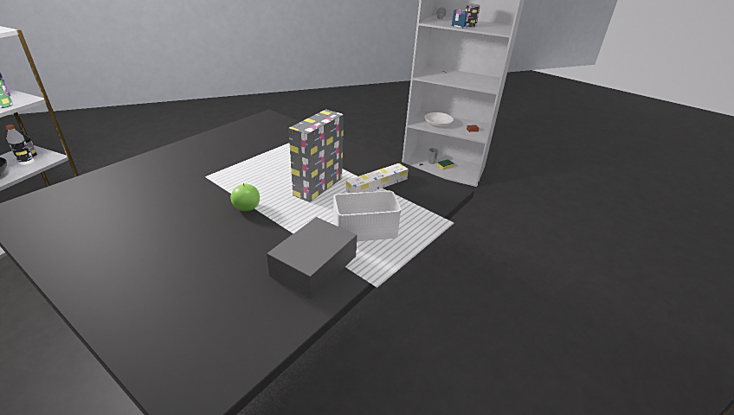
How far into the scene is the bin near x=368, y=221, counting from the camera? Give it in metres. Just the number.
1.051
Distance of the box near x=377, y=179 from the lens? Give it in metres. Just the number.
1.268
What depth does the camera see the spot at x=362, y=223 at? Give it in metres. Just the number.
1.050
